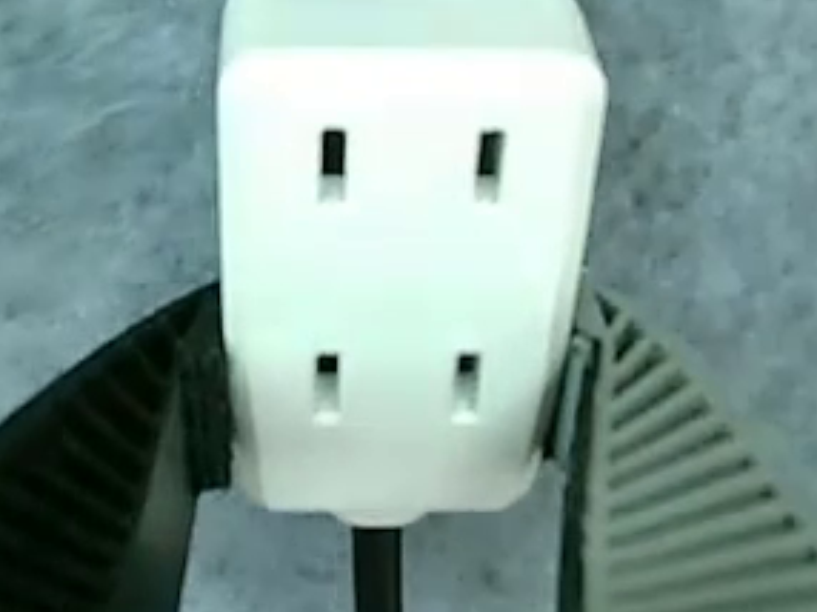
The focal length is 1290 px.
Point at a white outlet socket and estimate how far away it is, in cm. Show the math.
Pixel: (409, 218)
Endpoints: (221, 243), (584, 243)
Size in pixels = 584 - 221 = 363 px
Actual size ≈ 3.1 cm
Depth = focal length * actual size / size in pixels = 1290 * 3.1 / 363 = 11.0 cm
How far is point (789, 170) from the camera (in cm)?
12.9
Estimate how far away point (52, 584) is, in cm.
9.1
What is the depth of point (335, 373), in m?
0.120
